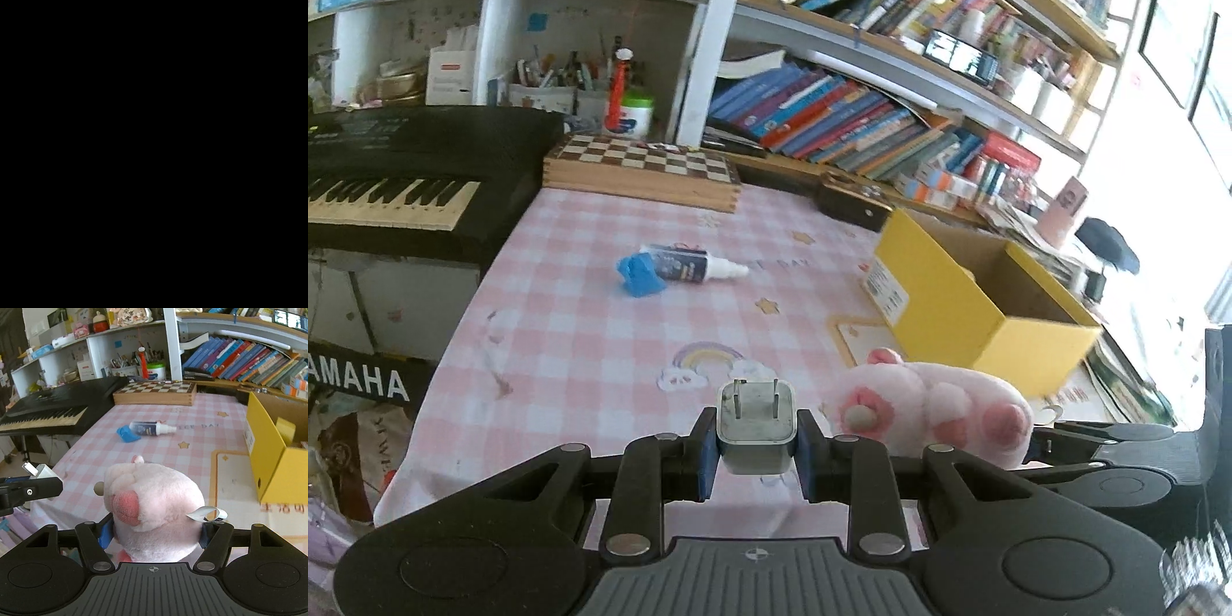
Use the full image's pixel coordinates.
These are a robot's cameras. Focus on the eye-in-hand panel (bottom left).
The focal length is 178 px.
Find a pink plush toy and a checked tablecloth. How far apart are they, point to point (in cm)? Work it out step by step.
Pink plush toy: pixel (154, 509), depth ≈ 8.6 cm
Checked tablecloth: pixel (97, 440), depth ≈ 45.2 cm
Offset across the image ≈ 18.4 cm
Depth offset = 45.2 − 8.6 = 36.6 cm
Straight-line distance = √(offset across the image² + depth offset²) = √(18.4² + 36.6²) = 41.0 cm
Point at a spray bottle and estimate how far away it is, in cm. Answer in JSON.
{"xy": [152, 428], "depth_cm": 41.5}
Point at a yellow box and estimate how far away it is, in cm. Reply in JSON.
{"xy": [277, 460], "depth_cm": 19.9}
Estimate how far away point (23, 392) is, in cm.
99.1
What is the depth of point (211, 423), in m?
0.453
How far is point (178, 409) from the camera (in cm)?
53.7
